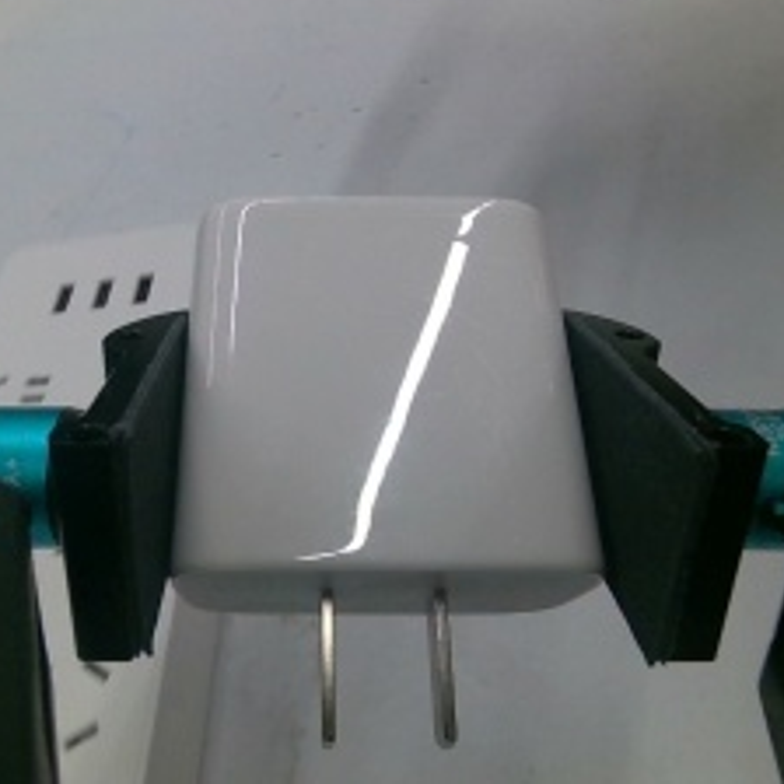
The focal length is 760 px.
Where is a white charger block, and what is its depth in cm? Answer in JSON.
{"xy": [383, 470], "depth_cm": 8.9}
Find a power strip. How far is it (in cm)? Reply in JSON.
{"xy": [78, 285], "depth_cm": 25.1}
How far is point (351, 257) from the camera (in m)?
0.102
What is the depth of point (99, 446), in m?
0.075
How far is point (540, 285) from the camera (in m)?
0.101
